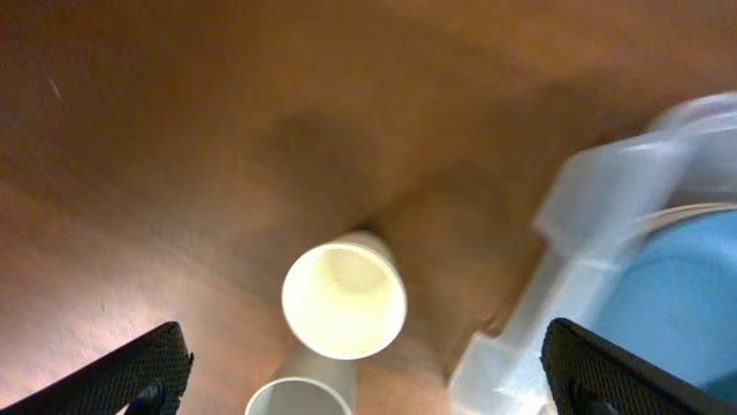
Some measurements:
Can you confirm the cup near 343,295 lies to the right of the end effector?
no
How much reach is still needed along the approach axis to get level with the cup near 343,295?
18 centimetres
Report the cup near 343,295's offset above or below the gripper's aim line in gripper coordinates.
down: 13 centimetres
